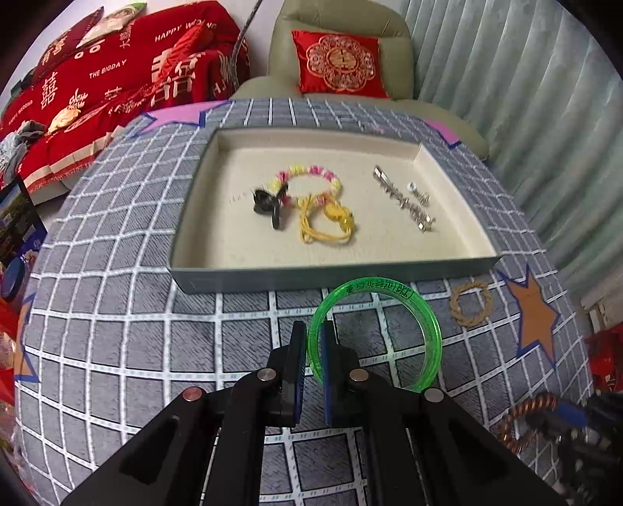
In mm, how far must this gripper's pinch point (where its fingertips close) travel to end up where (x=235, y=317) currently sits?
61

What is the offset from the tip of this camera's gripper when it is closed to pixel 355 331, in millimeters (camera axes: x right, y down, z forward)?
(29, 12, 34)

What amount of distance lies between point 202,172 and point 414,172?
0.892 feet

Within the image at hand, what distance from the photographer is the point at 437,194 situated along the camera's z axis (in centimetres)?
27.6

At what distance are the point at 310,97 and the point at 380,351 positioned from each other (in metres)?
0.950

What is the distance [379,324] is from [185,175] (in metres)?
0.257

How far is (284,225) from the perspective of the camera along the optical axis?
207mm

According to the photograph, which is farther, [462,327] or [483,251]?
[483,251]

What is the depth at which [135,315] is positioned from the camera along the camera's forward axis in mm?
144

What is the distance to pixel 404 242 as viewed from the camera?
0.217 meters

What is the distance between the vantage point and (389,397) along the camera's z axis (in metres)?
0.067

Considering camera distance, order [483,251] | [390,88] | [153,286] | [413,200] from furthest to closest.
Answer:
[390,88], [413,200], [483,251], [153,286]

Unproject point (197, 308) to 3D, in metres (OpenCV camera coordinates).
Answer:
(-0.085, 0.031, 0.159)

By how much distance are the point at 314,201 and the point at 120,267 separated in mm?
192

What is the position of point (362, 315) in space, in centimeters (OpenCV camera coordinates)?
(3.6, 3.6, 17.3)

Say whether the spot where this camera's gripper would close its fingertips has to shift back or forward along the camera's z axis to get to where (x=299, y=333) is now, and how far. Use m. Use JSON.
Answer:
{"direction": "back", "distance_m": 0.023}

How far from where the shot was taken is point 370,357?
15.5cm

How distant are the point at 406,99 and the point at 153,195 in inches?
50.81

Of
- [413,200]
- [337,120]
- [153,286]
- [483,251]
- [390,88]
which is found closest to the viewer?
[153,286]

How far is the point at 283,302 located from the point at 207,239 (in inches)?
3.35

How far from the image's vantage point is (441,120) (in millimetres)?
738

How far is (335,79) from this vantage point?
0.772 m

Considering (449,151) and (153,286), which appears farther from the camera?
(449,151)

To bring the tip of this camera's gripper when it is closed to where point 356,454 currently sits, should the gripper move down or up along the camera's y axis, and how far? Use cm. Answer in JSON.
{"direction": "down", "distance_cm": 8.5}

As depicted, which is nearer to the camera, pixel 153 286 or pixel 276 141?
pixel 153 286

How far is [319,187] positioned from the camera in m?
0.242

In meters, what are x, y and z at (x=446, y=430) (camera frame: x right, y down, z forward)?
(0.038, 0.047, 0.049)
